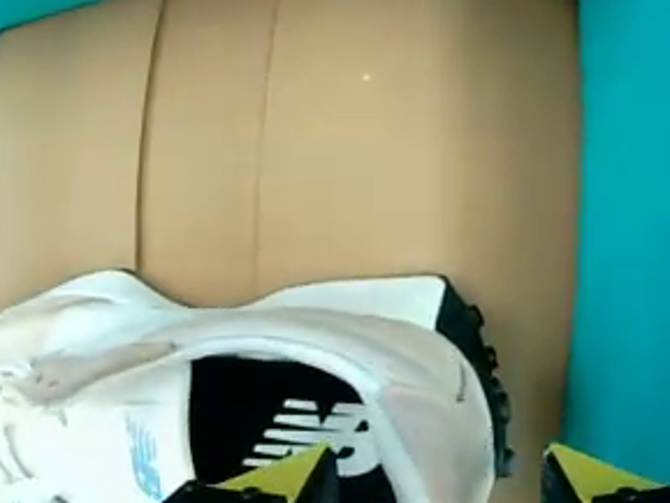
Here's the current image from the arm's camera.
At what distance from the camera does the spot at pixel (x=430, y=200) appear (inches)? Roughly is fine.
Around 8 inches.
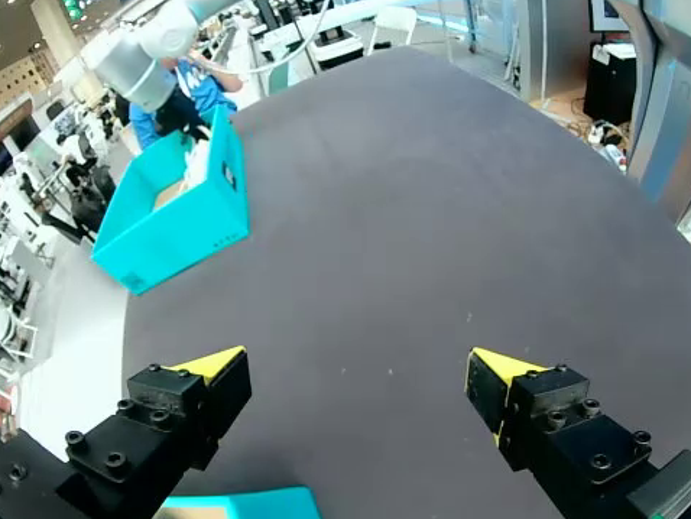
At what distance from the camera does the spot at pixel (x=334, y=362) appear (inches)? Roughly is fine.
Around 14 inches.
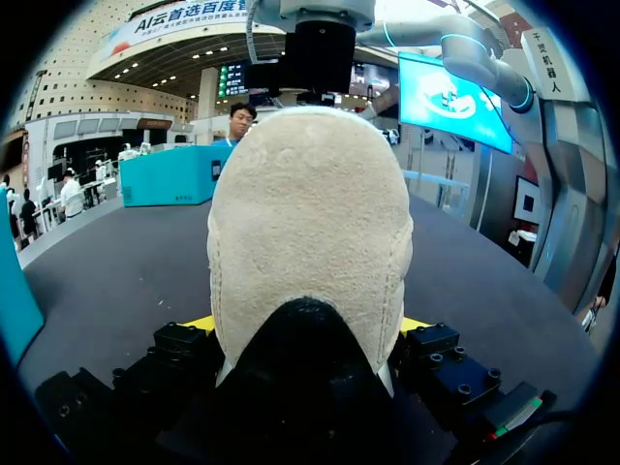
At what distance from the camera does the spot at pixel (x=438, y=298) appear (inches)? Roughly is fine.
Around 6 inches.
